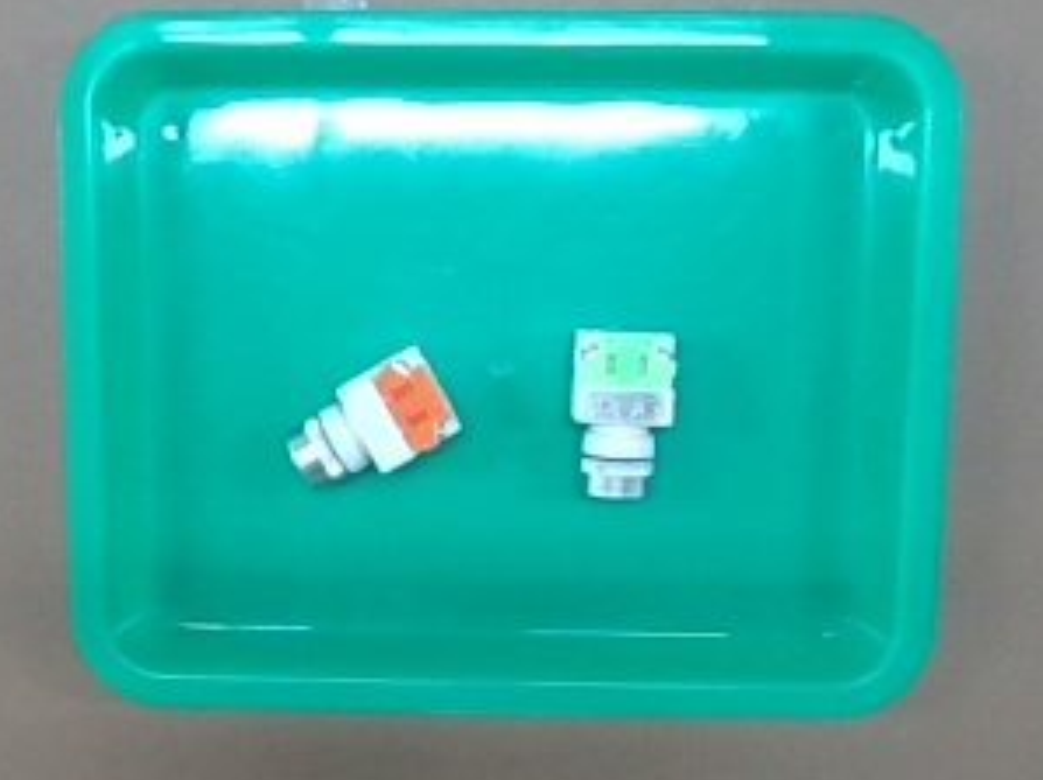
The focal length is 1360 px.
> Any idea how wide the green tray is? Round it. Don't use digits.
Thirteen inches.
